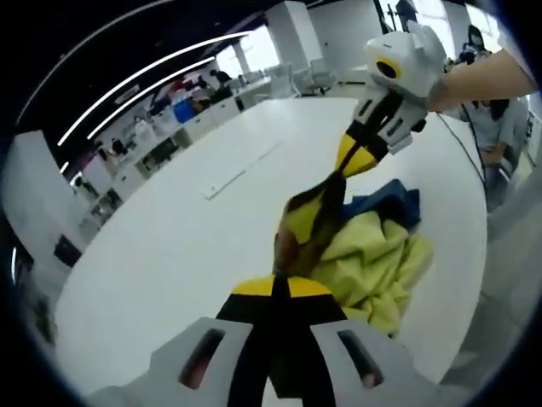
### Depth estimate for the spot at pixel x=323, y=82, please. Use centimeters. Roughly is fine. Say it as you would aloud.
Two hundred seventy-two centimetres.

### What depth does the camera see the spot at pixel x=288, y=44 at (centimeters)? Roughly is fine. Say it as you would aloud.
Three hundred centimetres.

### Tell me how far into the scene the spot at pixel x=261, y=65 sits, measured from the camera. Use centimeters. Roughly is fine. Say it as you would aloud.
Four hundred ninety-three centimetres.

### At what distance from the camera does the spot at pixel x=411, y=120 appear (centimeters)? Roughly is fine. Say it as you would aloud.
Thirteen centimetres.

### Given 9 centimetres, is the spot at pixel x=377, y=135 nearer the camera than that? Answer yes or no.
No.

### What's the camera's distance to the spot at pixel x=204, y=60 (centimeters)? Roughly is fine. Say it as you would aloud.
Four hundred eighty-two centimetres.

### Next, the distance between the spot at pixel x=377, y=135 and the spot at pixel x=261, y=65. Use centimeters. Roughly is fine. Say it as you would aloud.
Six hundred seventy-one centimetres.

### The spot at pixel x=302, y=131 is how far from the camera (centimeters)? Roughly is fine. Say it as you would aloud.
Fifty-five centimetres.

